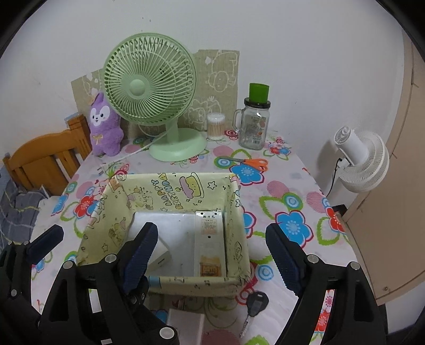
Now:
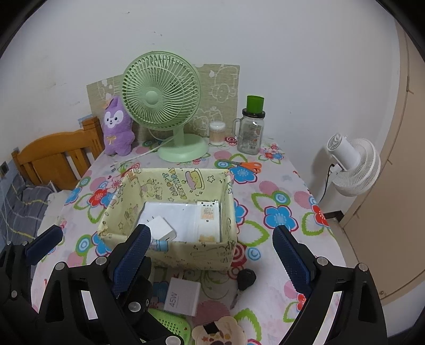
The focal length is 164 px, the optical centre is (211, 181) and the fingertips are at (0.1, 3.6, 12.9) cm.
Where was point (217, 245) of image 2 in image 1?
[226, 282]
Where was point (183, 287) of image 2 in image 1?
[184, 319]
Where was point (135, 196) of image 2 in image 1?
[120, 209]
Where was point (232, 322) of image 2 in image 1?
out of view
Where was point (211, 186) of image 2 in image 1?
[212, 194]
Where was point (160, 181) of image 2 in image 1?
[149, 189]
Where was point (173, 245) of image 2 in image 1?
[168, 283]
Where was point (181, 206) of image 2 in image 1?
[177, 217]
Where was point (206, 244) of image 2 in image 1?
[210, 283]
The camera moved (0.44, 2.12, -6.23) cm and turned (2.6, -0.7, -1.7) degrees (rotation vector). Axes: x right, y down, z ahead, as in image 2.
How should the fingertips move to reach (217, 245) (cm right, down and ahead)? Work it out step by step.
Match in image 1: (226, 282)
Lens distortion: too large to triangulate
Depth by eye ≈ 18.3 cm
Right of the camera ≈ 0.8 cm
Down from the camera ≈ 7.4 cm
From the fingertips = (right, down, depth) − fingertips = (0.8, 7.4, 18.3) − (0.1, 3.6, 12.9) = (0.7, 3.8, 5.4) cm
Would closing now pinch that exact spot? no
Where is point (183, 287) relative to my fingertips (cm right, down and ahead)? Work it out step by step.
Match in image 1: (184, 319)
Lens distortion: too large to triangulate
Depth by eye ≈ 20.1 cm
Right of the camera ≈ -4.1 cm
Down from the camera ≈ 15.3 cm
From the fingertips = (right, down, depth) − fingertips = (-4.1, 15.3, 20.1) − (0.1, 3.6, 12.9) = (-4.2, 11.7, 7.2) cm
Would closing now pinch that exact spot? no
